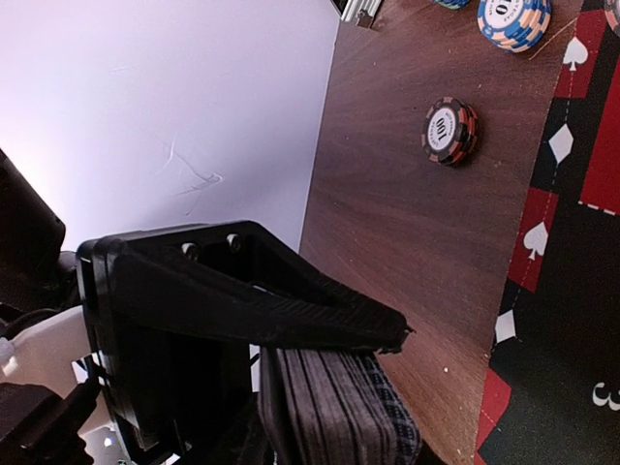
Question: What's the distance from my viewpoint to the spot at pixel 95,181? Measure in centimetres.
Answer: I'd say 44.1 cm.

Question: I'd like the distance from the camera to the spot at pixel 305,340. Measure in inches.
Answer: Around 3.2 in.

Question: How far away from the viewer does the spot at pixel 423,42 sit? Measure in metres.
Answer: Depth: 0.212 m.

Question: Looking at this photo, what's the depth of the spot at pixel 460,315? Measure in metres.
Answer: Roughly 0.160 m.

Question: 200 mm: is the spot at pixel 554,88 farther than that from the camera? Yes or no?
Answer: No

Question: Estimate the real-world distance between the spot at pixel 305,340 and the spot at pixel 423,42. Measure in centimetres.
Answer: Around 23.1 cm.

